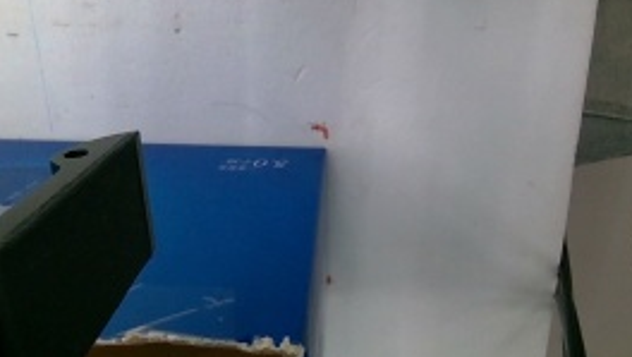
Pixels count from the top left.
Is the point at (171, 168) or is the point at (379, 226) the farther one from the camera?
the point at (379, 226)
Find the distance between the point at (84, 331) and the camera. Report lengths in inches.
3 inches
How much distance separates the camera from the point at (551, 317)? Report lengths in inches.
13 inches
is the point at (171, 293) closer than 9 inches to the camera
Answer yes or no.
yes
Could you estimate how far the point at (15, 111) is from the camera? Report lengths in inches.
12 inches
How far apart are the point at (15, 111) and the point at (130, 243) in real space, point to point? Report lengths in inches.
10 inches
